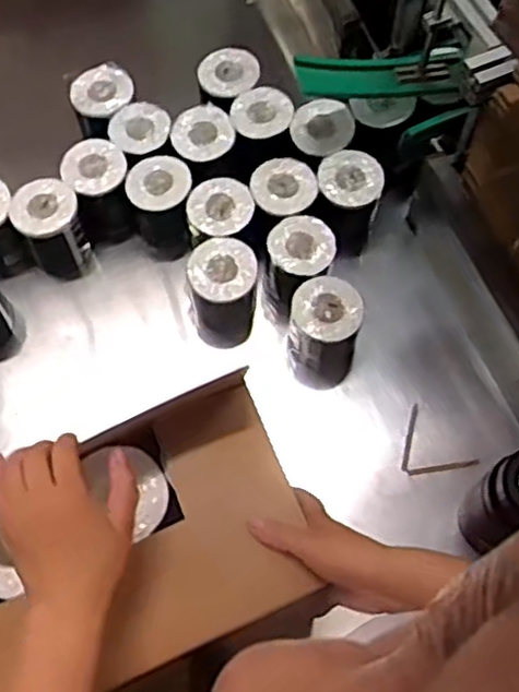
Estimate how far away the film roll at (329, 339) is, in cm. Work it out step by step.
Edge pixels: (334, 276), (311, 388)
Actual size ≈ 16.8 cm
Apparent size = √((334 - 311)² + (388 - 276)²) = 114 px
Focal length ≈ 740 px
Distance = focal length · actual size / apparent size = 740 · 16.8 / 114 = 109.1 cm
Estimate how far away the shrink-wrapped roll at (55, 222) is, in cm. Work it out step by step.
Edge pixels: (37, 179), (65, 280)
Actual size ≈ 15.8 cm
Apparent size = √((65 - 37)² + (280 - 179)²) = 105 px
Distance = focal length · actual size / apparent size = 740 · 15.8 / 105 = 111.4 cm
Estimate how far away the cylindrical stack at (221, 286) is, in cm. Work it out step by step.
Edge pixels: (221, 237), (221, 348)
Actual size ≈ 16.4 cm
Apparent size = 348 - 237 = 111 px
Distance = focal length · actual size / apparent size = 740 · 16.4 / 111 = 109.3 cm
